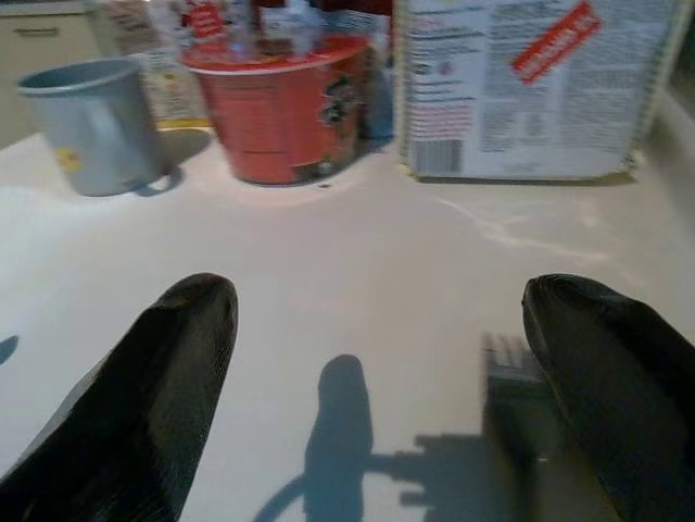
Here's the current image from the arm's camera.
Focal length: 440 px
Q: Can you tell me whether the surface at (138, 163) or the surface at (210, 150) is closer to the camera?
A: the surface at (138, 163)
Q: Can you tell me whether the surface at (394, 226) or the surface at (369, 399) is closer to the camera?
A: the surface at (369, 399)
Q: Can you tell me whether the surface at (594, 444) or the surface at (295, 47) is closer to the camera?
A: the surface at (594, 444)
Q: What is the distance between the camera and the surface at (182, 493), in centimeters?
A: 7.2 centimeters
